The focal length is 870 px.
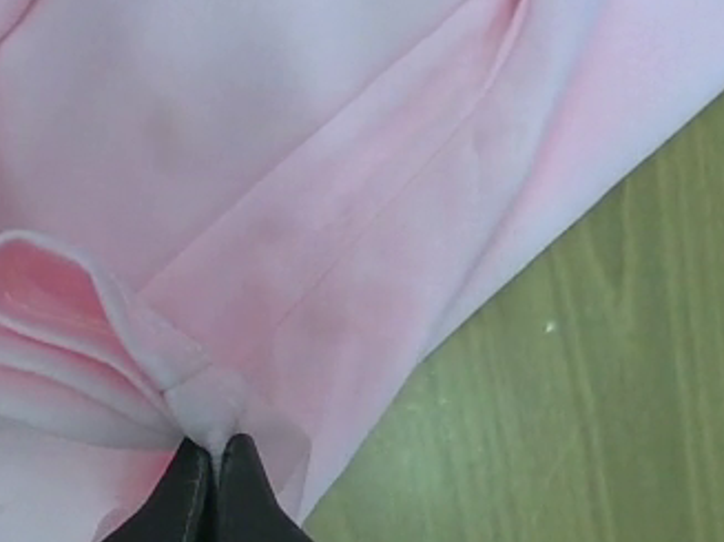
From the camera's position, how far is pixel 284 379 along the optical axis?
0.227 meters

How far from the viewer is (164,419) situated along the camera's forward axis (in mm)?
141

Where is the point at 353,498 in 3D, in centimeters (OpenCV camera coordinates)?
(-0.3, 6.6, 24.8)

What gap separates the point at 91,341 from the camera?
136 mm

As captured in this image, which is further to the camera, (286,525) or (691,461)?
(691,461)

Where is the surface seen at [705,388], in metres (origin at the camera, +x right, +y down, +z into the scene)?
(0.094, 0.033, 0.251)

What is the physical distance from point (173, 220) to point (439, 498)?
0.109m

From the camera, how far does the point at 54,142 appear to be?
218 millimetres

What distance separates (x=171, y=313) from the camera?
22.8cm

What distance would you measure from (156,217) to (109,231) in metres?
0.013

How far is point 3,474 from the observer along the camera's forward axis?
0.197 meters

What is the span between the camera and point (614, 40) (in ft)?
0.735

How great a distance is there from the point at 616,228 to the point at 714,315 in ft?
0.121

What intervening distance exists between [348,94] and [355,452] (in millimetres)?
98

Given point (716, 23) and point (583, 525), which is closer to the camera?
point (716, 23)

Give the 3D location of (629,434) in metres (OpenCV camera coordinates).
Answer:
(0.075, 0.046, 0.252)

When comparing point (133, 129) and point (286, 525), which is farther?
point (133, 129)

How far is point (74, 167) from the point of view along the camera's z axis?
0.720 ft

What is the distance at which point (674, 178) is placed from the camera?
9.52 inches

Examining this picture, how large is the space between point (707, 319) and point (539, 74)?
8.4cm

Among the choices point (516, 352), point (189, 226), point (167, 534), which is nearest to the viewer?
point (167, 534)

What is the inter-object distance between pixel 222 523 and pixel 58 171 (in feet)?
0.476

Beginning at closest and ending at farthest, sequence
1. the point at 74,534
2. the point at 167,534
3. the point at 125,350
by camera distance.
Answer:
the point at 167,534, the point at 125,350, the point at 74,534
